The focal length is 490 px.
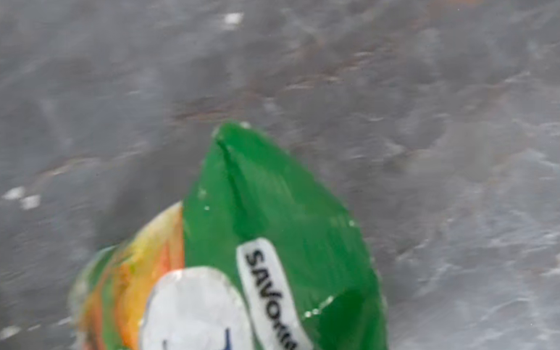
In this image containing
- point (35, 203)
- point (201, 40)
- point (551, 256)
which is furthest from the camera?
point (35, 203)

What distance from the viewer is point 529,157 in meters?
0.159

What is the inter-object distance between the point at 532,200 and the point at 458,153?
0.100ft

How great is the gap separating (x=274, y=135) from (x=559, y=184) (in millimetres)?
104

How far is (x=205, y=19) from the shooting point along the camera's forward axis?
7.48 inches

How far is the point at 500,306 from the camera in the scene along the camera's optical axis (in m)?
0.165

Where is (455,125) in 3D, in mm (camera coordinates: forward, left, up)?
(166, -63, 16)

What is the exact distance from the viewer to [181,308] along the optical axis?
9.6 centimetres

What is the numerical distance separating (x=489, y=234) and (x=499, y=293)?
2.1 cm

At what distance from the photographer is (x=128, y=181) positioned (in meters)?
0.203

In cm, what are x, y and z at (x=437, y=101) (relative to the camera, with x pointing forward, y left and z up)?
(16.7, -5.7, 2.4)

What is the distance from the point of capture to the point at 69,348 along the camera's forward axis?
0.214m

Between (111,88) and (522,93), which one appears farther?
(111,88)

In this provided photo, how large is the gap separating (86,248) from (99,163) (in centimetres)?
3.2

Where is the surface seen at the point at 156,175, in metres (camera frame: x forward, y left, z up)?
(0.199, 0.045, 0.000)

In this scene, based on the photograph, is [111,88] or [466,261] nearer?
[466,261]

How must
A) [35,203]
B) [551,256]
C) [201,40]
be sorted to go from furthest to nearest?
[35,203]
[201,40]
[551,256]

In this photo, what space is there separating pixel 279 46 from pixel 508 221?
0.336ft

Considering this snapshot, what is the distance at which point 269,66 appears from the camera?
0.604ft

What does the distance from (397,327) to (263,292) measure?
108 mm

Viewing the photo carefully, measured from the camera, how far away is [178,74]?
194 mm

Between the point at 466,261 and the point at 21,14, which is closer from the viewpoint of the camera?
the point at 466,261

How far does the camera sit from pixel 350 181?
17.8 centimetres
